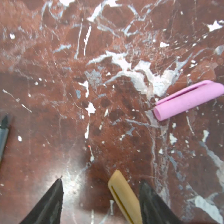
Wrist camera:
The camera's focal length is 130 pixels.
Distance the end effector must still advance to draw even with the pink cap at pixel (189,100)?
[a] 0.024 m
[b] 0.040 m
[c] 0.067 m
b
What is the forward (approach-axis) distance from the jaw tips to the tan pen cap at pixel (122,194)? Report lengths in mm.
10 mm.
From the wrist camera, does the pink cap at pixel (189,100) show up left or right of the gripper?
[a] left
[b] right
b
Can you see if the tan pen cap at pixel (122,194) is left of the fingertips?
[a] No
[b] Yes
a
